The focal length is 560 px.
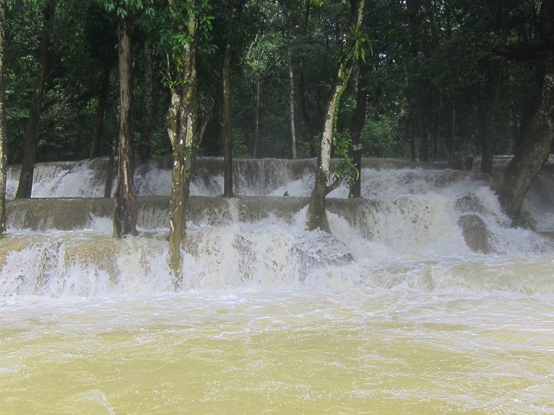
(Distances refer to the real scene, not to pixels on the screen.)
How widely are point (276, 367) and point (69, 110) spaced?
44.4 feet

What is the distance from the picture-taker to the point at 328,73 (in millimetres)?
18184

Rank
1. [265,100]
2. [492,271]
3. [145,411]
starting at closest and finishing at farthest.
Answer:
[145,411] → [492,271] → [265,100]

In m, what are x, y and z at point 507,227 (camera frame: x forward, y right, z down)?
(11.58, 4.77, 0.42)

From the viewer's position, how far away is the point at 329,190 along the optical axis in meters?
10.2

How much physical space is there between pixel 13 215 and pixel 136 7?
483 cm

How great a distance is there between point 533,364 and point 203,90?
10464 mm

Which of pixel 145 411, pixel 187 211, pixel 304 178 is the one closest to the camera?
pixel 145 411

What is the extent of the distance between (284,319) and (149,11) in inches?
187

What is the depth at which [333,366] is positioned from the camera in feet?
15.0

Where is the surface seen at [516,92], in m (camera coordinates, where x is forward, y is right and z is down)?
(14.04, 6.00, -2.90)

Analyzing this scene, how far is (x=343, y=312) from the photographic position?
6827 millimetres

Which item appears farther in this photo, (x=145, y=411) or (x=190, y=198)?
(x=190, y=198)

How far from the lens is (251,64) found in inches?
894

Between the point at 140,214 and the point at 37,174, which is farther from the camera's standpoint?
the point at 37,174

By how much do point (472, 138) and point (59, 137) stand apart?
1562 cm

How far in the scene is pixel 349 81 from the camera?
10.5 meters

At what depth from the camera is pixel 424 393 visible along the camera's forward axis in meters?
3.89

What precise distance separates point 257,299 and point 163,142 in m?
14.1

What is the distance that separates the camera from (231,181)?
37.2 ft

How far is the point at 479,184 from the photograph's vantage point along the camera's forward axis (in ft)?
43.4

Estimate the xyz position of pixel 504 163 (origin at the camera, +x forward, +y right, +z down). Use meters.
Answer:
(17.91, 7.28, -1.41)
